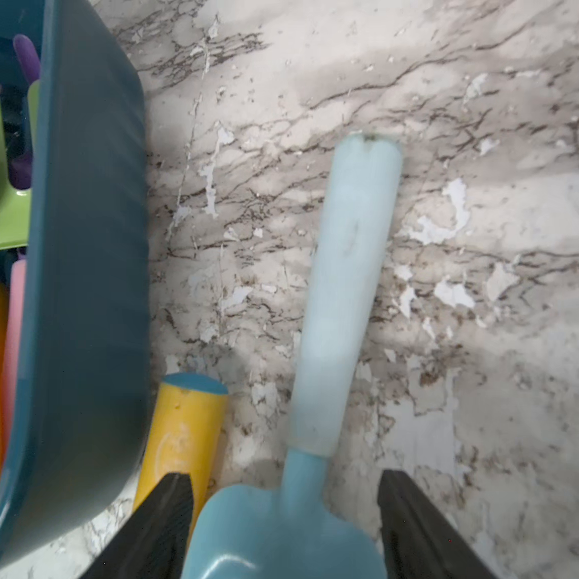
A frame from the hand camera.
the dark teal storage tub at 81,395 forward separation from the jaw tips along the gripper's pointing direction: 0.017 meters
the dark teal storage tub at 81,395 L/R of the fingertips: left
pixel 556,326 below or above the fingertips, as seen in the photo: above
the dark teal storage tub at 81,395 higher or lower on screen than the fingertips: higher
